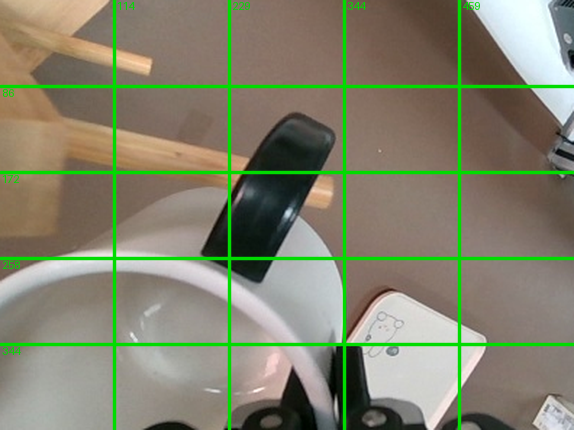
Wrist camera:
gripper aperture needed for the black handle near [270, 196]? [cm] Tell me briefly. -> Close to 1.7 cm.
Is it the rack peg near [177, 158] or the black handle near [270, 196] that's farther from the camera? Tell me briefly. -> That would be the rack peg.
